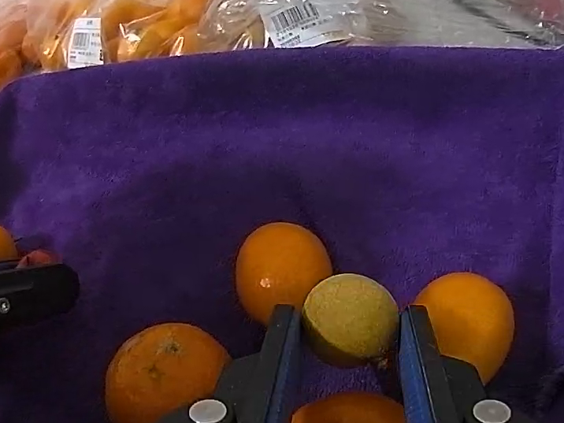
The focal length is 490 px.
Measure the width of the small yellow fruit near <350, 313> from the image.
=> about 2.3 cm
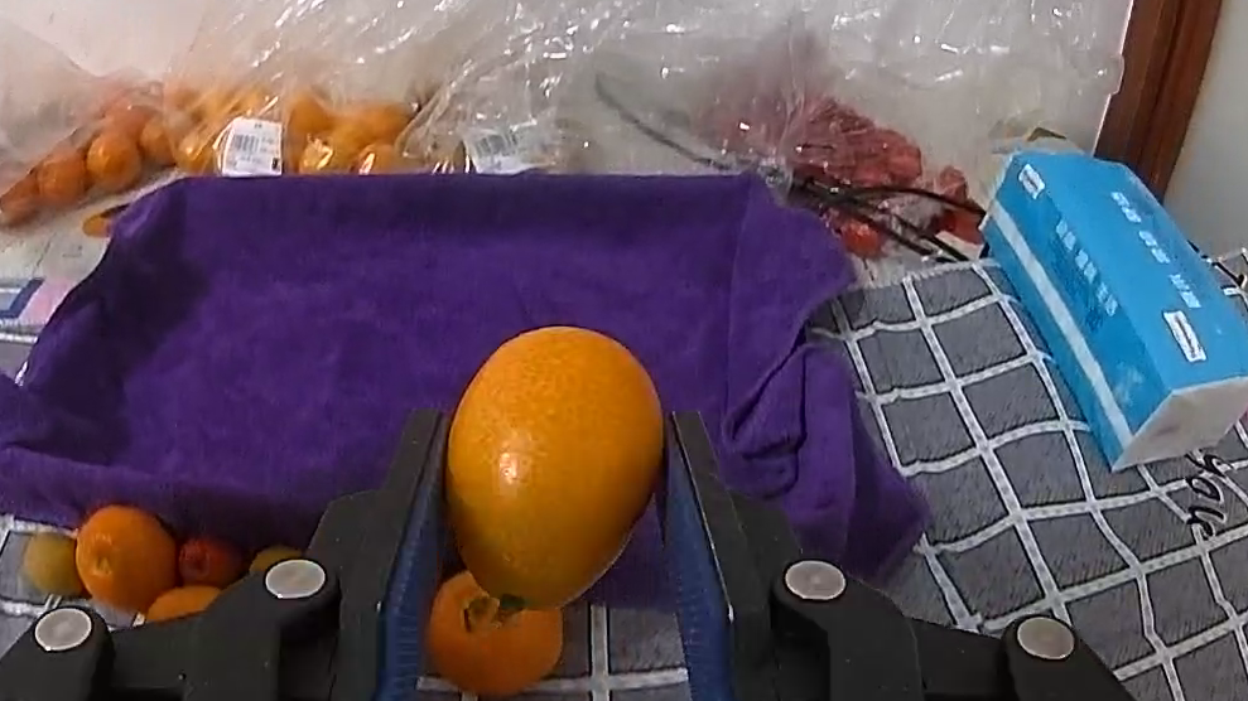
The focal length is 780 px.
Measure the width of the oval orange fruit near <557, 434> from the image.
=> about 2.9 cm
